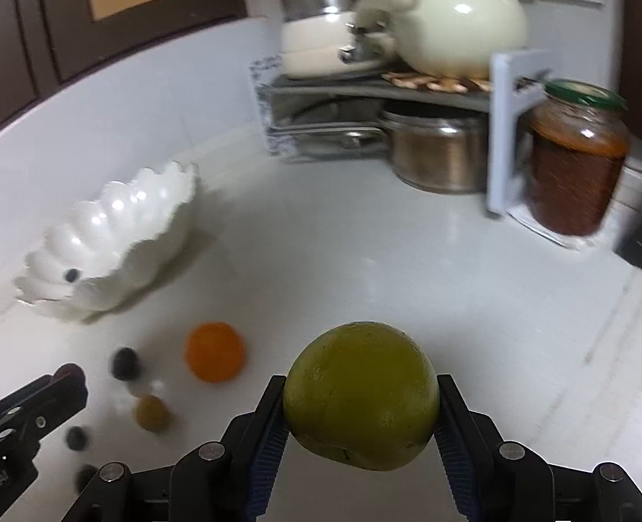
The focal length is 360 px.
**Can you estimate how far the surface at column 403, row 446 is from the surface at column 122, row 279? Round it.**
About 12 inches

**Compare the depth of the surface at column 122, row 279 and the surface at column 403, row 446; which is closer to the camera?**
The surface at column 403, row 446

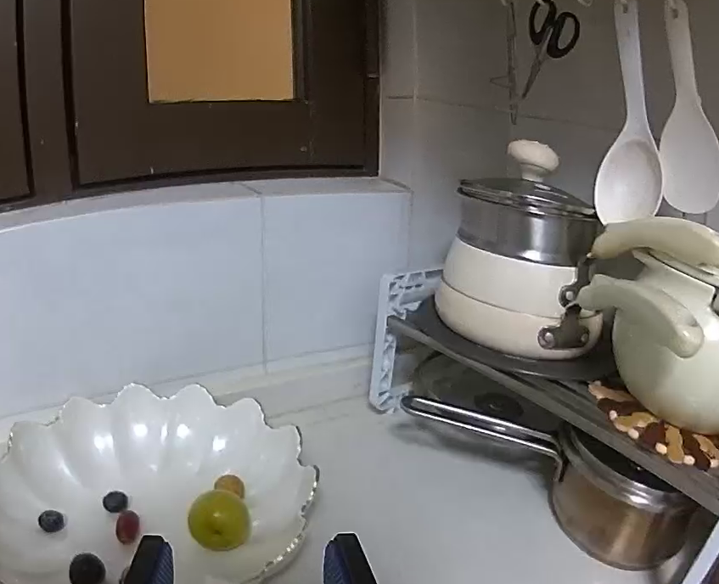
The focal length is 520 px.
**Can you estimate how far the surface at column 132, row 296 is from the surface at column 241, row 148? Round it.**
About 8 inches

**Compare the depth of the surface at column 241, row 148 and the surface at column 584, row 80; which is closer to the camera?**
The surface at column 584, row 80

